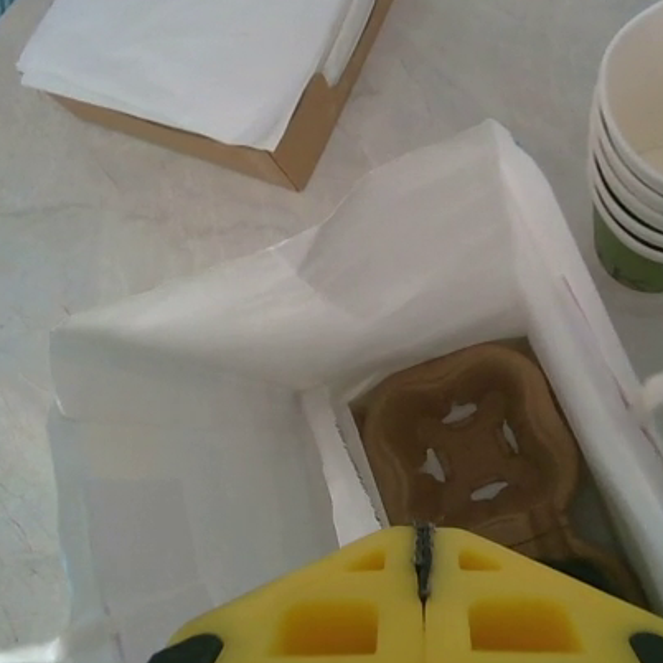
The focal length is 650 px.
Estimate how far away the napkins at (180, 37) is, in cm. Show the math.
True size ≈ 22.3 cm
Opposite edges: (32, 37), (358, 37)
Apparent size = 358 − 32 = 326 px
Depth = focal length × true size ÷ apparent size = 650 × 22.3 ÷ 326 = 44.5 cm
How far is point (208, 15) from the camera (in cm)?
41.7
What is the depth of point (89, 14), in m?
0.434
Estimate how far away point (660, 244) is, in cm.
28.1
